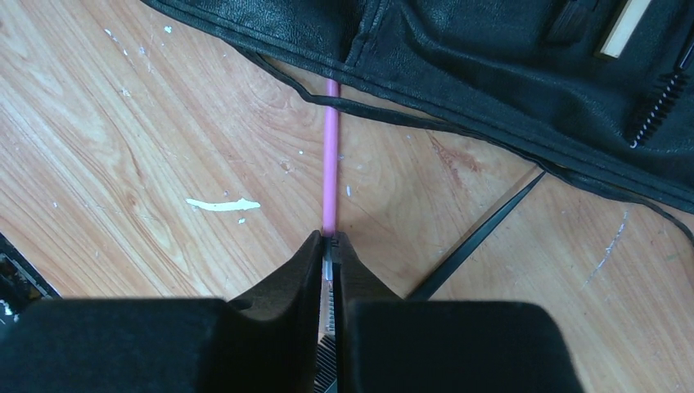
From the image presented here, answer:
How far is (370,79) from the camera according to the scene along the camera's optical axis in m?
0.13

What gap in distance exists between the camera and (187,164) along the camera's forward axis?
0.15 metres

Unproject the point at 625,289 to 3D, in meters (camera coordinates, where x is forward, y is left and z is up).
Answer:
(0.142, -0.115, -0.039)

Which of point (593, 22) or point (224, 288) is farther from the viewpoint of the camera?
point (224, 288)

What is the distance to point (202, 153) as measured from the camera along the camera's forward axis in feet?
0.49

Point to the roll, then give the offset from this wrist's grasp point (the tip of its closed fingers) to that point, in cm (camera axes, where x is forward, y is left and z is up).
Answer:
(458,49), offset (-3.1, -4.5, 6.9)

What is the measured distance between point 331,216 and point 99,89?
11.2 cm

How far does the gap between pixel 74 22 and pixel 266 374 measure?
16.3 cm

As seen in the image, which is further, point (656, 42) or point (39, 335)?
point (656, 42)

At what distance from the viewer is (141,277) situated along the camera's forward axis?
173 millimetres

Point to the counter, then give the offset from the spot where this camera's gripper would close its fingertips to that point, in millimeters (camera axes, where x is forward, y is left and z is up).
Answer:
(123, 131), offset (3, 90, 47)

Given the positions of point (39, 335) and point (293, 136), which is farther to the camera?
point (293, 136)

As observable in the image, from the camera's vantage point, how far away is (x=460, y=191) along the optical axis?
0.14m

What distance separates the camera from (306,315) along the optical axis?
0.245 ft

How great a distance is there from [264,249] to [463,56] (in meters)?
0.11

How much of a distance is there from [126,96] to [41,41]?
1.61 inches

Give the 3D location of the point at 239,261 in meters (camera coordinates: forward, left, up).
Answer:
(0.162, 0.048, -0.031)

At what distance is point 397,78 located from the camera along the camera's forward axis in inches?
4.97

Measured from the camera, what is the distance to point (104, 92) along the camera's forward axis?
14.8cm
